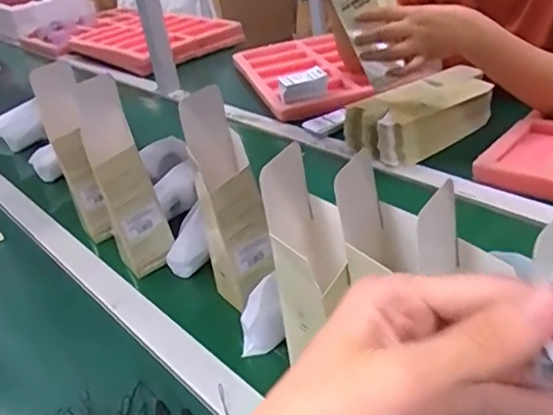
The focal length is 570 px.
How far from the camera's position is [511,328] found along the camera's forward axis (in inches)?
7.49

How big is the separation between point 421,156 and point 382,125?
0.081 m

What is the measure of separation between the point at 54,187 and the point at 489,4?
34.37 inches

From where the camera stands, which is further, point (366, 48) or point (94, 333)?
point (366, 48)

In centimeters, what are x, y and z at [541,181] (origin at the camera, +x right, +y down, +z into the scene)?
(34.9, -3.4, 75.0)

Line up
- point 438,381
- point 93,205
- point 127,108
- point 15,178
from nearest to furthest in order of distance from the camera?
point 438,381 < point 93,205 < point 15,178 < point 127,108

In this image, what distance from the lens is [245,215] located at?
0.583 m

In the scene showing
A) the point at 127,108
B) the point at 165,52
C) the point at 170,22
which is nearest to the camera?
the point at 165,52

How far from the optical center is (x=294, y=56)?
1.505m

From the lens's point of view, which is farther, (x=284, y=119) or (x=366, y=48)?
(x=284, y=119)

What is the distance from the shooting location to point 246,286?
0.626m

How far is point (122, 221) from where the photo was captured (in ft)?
2.260

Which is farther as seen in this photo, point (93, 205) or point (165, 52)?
point (165, 52)

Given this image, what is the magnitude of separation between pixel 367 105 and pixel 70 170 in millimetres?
478

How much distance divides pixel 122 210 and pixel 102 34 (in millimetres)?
1830

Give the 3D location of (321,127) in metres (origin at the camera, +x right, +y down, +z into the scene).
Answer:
(0.084, -0.151, 1.078)

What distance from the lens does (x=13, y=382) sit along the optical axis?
69.3 centimetres

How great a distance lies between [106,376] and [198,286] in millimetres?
166

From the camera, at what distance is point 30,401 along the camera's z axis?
2.316 ft

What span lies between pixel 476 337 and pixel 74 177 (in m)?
0.680

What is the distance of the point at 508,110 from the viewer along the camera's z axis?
3.296ft

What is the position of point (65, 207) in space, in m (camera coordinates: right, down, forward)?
(-0.397, -0.001, 1.074)

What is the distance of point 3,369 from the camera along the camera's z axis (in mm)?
684
